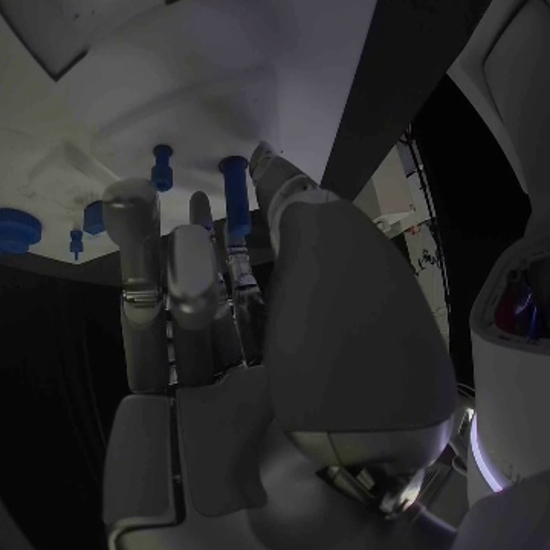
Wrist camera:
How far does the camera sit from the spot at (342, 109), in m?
Roughly 0.111 m

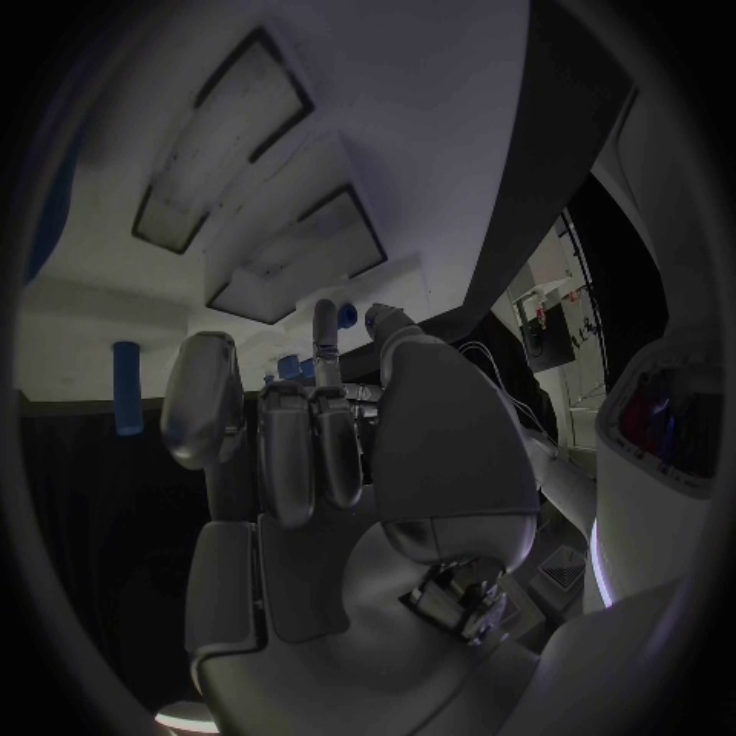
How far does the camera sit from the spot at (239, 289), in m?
Roughly 0.078 m

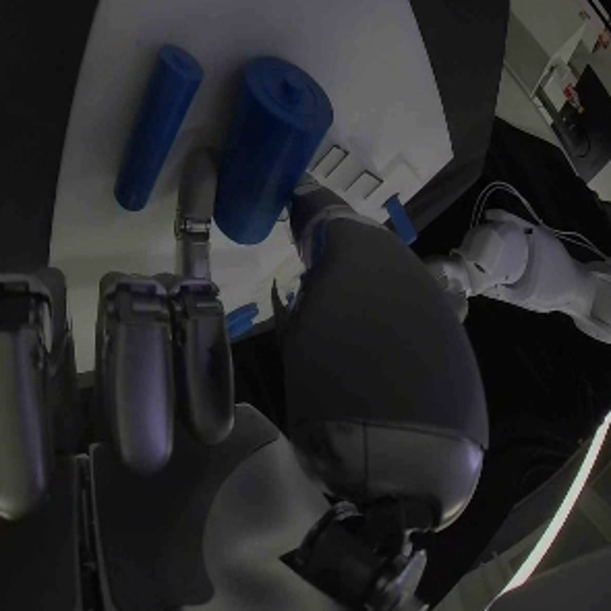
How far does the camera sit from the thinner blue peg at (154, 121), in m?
Roughly 0.061 m

